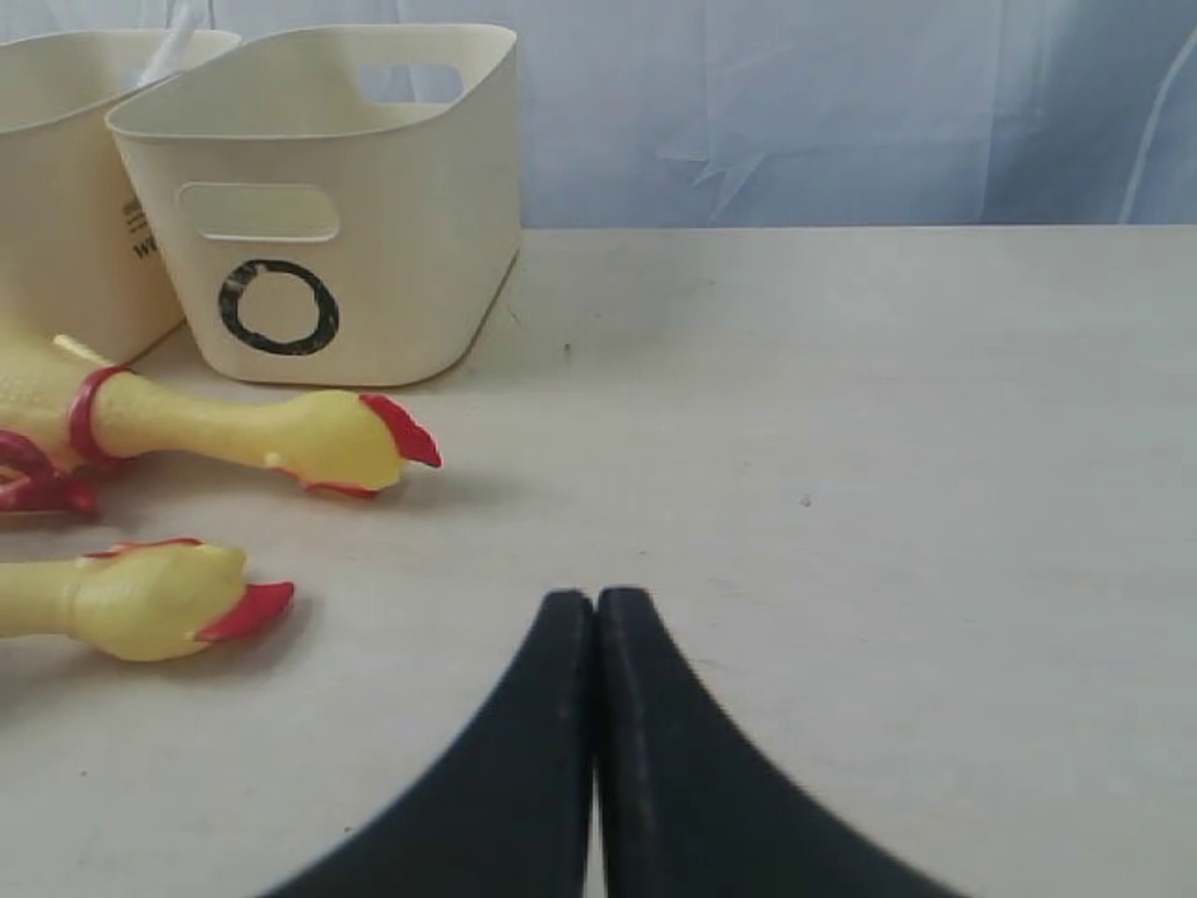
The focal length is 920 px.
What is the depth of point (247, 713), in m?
0.331
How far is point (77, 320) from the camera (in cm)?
50.7
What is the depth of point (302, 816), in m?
0.296
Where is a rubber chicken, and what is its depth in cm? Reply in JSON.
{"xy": [176, 597], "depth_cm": 34.4}
